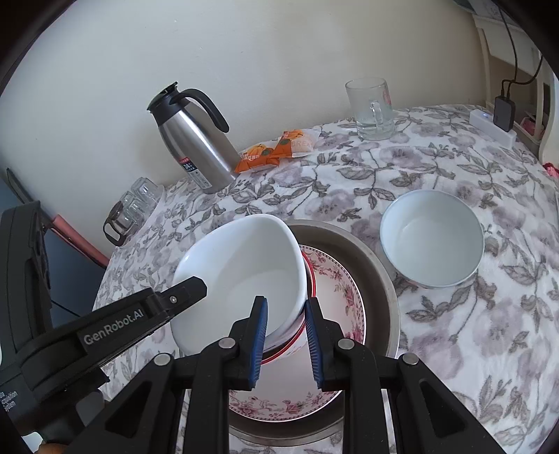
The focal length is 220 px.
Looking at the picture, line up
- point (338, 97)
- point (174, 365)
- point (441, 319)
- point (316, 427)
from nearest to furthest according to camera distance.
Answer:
point (174, 365), point (316, 427), point (441, 319), point (338, 97)

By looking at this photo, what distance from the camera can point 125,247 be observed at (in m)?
0.580

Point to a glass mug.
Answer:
(372,108)

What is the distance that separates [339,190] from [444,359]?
0.900 feet

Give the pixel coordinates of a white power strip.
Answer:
(493, 127)

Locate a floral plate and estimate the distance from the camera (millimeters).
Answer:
(291,379), 175 millimeters

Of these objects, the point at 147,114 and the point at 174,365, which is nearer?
the point at 174,365

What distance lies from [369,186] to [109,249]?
1.620m

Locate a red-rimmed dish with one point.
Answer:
(309, 279)

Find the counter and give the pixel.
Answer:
(472,349)

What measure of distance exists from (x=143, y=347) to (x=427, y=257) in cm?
47.6

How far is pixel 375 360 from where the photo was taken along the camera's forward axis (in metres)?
0.069

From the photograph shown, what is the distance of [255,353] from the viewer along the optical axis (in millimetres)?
76

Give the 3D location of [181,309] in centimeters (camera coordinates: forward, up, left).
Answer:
(13.0, -4.3, 6.9)

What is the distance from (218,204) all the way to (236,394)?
35.9 centimetres

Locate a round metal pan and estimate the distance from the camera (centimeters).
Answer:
(381,290), 16.3 centimeters

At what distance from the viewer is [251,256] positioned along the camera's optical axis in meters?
0.180

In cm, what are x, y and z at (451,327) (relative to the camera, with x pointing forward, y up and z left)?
(15.8, -8.2, -17.1)

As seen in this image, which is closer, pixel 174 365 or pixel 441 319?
pixel 174 365

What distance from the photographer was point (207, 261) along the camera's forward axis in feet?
0.601

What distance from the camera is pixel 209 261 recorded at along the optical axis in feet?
0.602

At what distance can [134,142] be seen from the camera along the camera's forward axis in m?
0.537

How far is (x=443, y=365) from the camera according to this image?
0.141 meters
